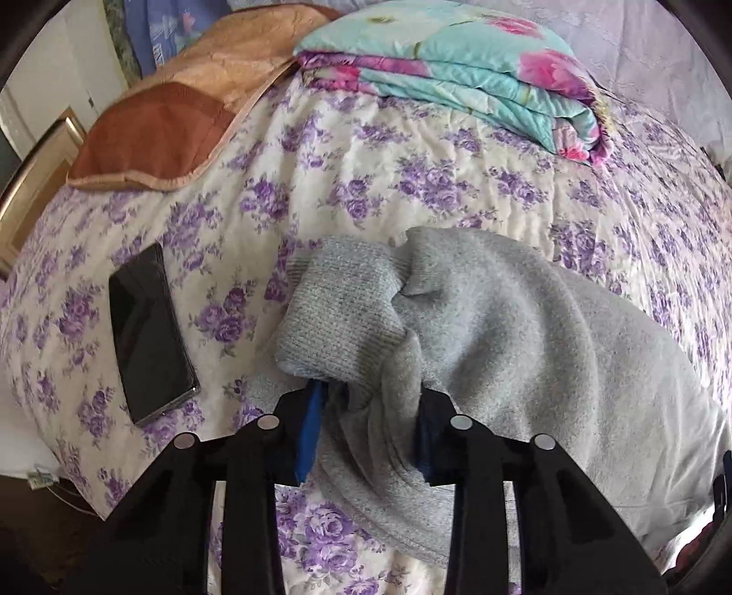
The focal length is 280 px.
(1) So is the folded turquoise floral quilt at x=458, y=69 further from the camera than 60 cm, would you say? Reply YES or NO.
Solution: NO.
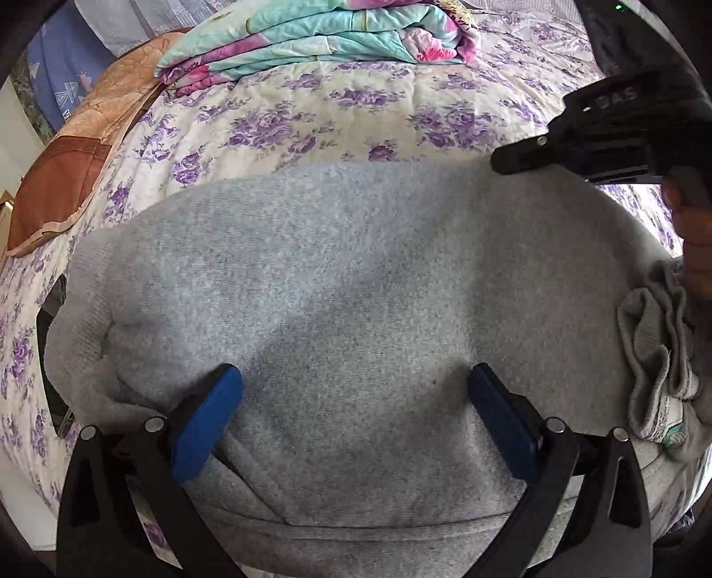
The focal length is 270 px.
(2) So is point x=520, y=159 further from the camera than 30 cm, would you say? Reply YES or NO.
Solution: NO.
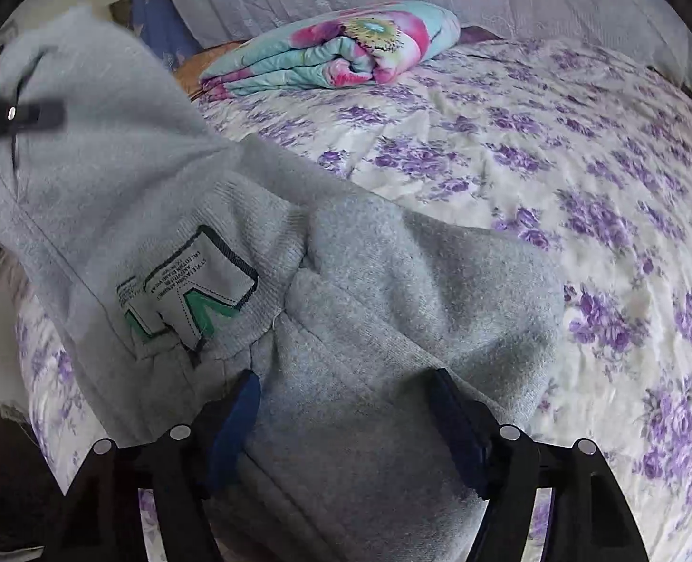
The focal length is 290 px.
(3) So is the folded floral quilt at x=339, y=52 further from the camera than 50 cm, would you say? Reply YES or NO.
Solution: NO.
